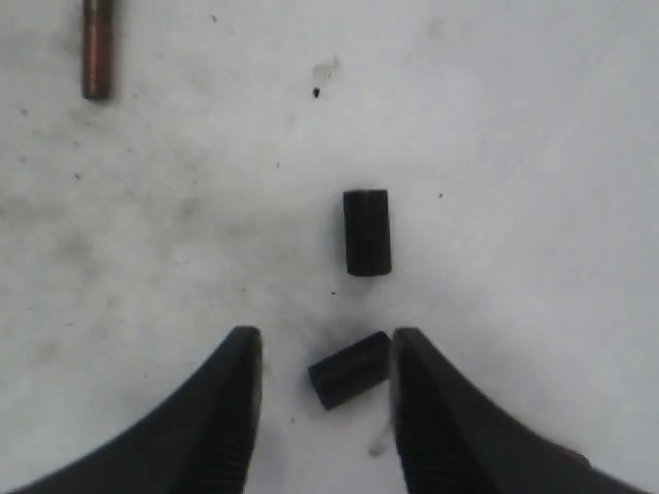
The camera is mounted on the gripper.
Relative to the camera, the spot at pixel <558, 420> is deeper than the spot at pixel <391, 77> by 3.2 cm.
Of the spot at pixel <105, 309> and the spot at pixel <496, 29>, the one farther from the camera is the spot at pixel <496, 29>.
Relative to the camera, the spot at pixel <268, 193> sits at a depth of 19.4 cm.
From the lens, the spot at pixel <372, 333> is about 21.0 cm away.
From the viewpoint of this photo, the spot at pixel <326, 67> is 19.9 cm away.
